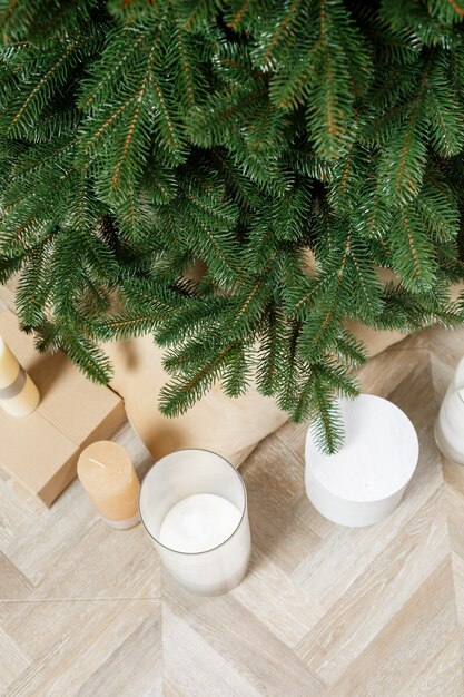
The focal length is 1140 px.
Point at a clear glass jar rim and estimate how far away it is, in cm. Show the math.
Location: (243, 512)
Endpoints: (180, 553), (213, 451)
Size in the image = sqrt((213 - 180)^2 + (553 - 451)^2) = 107 px
Real size: about 13.7 cm
Distance = focal length * real size / size in the image = 1140 * 13.7 / 107 = 146.0 cm
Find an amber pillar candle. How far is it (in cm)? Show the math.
Location: (110, 483)
Endpoints: (95, 443), (128, 527)
Size in the image = sqrt((128 - 95)^2 + (527 - 443)^2) = 90 px
Real size: about 12.5 cm
Distance = focal length * real size / size in the image = 1140 * 12.5 / 90 = 158.3 cm
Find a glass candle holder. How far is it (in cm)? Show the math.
Location: (198, 520)
Endpoints: (177, 451), (220, 594)
Size in the image = sqrt((220 - 177)^2 + (594 - 451)^2) = 149 px
Real size: about 20.6 cm
Distance = focal length * real size / size in the image = 1140 * 20.6 / 149 = 157.6 cm
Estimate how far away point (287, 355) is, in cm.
144.2
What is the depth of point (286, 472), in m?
1.71
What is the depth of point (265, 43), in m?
1.10
